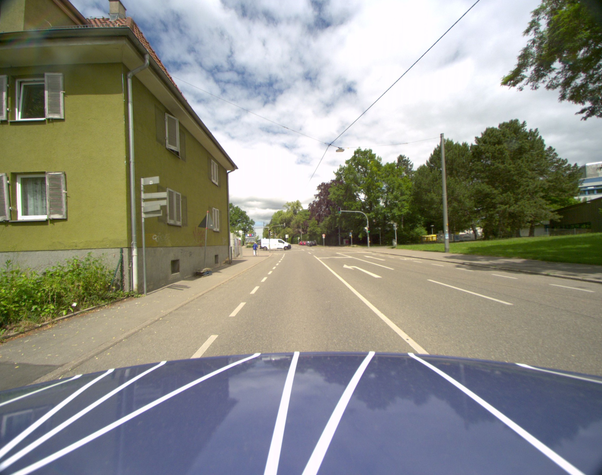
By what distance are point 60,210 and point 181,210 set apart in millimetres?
3500

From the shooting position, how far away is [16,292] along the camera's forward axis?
386 centimetres

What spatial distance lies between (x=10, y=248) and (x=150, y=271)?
337 centimetres

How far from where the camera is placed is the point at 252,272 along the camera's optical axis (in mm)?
12308

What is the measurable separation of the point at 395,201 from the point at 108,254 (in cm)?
3912

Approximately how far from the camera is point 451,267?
1217 centimetres

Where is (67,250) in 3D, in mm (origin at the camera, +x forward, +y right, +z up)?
(5934, -6364, -361)

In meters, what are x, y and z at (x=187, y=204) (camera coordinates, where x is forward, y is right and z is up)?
(9.50, -4.90, 1.41)

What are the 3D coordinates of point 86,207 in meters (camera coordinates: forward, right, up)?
(5.96, -5.85, 0.82)

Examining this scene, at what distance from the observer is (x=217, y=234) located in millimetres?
13025

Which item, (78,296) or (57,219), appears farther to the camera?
(57,219)

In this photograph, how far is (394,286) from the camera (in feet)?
25.0

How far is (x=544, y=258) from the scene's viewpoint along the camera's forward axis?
11.9m

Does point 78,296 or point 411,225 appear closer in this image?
point 78,296

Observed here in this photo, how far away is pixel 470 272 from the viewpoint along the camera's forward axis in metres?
10.6

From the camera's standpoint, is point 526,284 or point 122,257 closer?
point 122,257

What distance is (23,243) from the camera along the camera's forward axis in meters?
5.91

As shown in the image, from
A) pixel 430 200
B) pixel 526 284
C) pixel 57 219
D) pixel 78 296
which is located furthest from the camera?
pixel 430 200

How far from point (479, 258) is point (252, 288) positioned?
1520 centimetres

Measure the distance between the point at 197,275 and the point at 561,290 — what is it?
41.8 ft

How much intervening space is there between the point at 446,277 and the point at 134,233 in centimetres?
1120

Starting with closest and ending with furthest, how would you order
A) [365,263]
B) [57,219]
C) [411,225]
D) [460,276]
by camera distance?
[57,219], [460,276], [365,263], [411,225]

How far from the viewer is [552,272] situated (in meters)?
9.32
